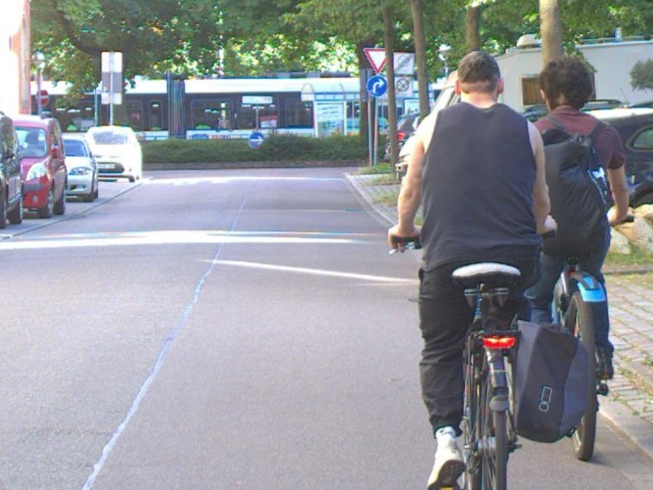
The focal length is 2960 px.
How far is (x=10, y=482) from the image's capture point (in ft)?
41.2

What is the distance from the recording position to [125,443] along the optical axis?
46.2 feet

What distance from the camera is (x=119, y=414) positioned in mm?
15570

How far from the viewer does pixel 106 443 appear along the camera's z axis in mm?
14203
